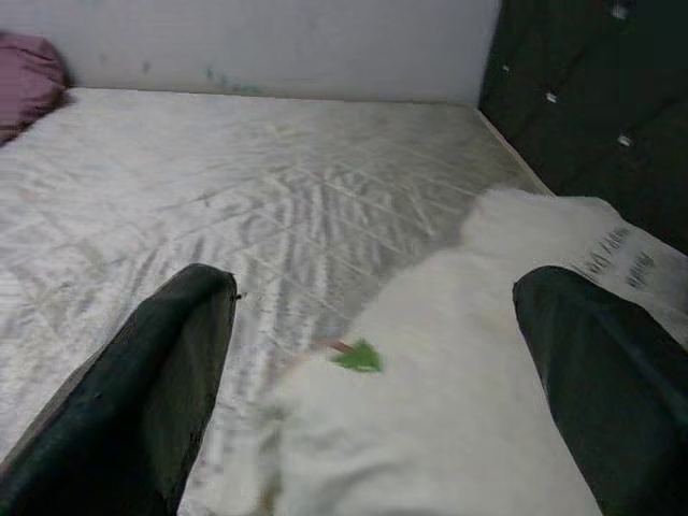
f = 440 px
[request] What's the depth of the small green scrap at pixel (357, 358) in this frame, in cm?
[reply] 39.6 cm
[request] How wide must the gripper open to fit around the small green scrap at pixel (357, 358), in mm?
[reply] 42 mm
